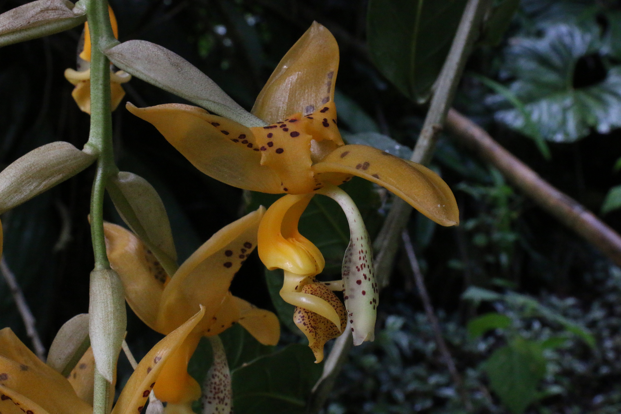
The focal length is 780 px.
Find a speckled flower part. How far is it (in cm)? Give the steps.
Position in the image: (318, 321)
Edge pixels: (318, 362), (321, 283)
Span in pixels = √((321 - 318)² + (362 - 283)²) = 79 px
True span ≈ 2.1 cm
Distance = focal length · true span / span in pixels = 780 · 2.1 / 79 = 20.7 cm
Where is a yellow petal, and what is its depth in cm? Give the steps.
Position in the image: (212, 144)
Edge pixels: (128, 102), (280, 190)
Span in pixels = √((280 - 128)² + (190 - 102)²) = 176 px
True span ≈ 4.6 cm
Distance = focal length · true span / span in pixels = 780 · 4.6 / 176 = 20.4 cm
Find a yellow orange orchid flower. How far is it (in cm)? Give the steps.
Position in the image: (303, 176)
Edge pixels: (258, 96), (372, 337)
Span in pixels = √((372 - 258)² + (337 - 96)²) = 267 px
True span ≈ 7.0 cm
Distance = focal length · true span / span in pixels = 780 · 7.0 / 267 = 20.4 cm
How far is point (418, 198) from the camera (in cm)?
18.9
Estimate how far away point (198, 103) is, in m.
0.202
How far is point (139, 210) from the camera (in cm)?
22.2
